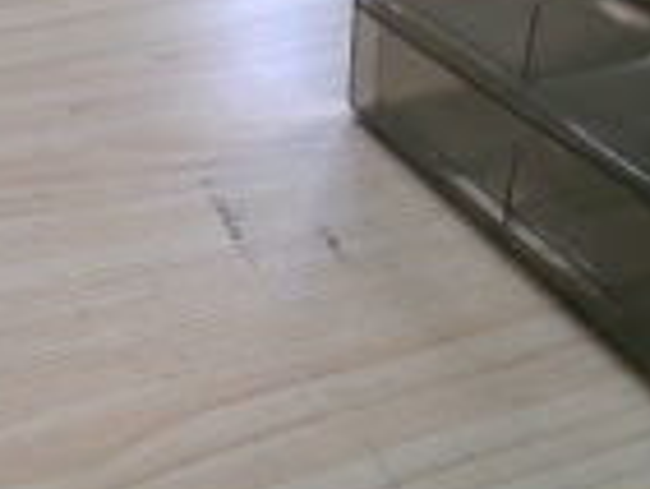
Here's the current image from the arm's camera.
Need depth of the box located at (624, 6) from the camera.
1) 3.7 inches 2) 5.3 inches 3) 7.7 inches 4) 2.6 inches
3) 7.7 inches
is point (25, 297) further away than 20 inches from cam
1) No 2) Yes
1) No
What's the distance from my viewpoint to point (615, 2)?
1) 3.8 inches 2) 7.7 inches
2) 7.7 inches
Depth of point (486, 459) from the viewer?
1) 10.8 inches 2) 7.5 inches
2) 7.5 inches
what is distance of point (624, 352) to the camera
1) 3.7 inches 2) 5.6 inches 3) 8.6 inches
3) 8.6 inches
Give me the depth of point (514, 472).
1) 15.2 inches 2) 31.1 inches 3) 7.5 inches
3) 7.5 inches
